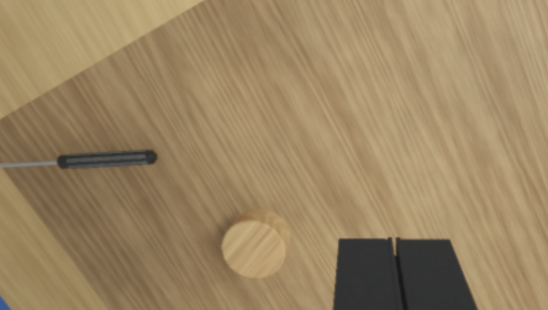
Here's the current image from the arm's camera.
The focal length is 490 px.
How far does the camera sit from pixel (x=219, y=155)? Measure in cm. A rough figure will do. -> 38
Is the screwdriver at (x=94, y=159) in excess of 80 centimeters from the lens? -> no
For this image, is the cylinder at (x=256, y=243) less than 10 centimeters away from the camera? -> no
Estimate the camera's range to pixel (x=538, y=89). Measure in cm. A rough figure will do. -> 32
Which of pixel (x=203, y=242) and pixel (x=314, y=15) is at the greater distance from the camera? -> pixel (x=203, y=242)
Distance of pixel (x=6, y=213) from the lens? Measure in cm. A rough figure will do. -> 43
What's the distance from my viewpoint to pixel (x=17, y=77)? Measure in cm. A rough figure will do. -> 39
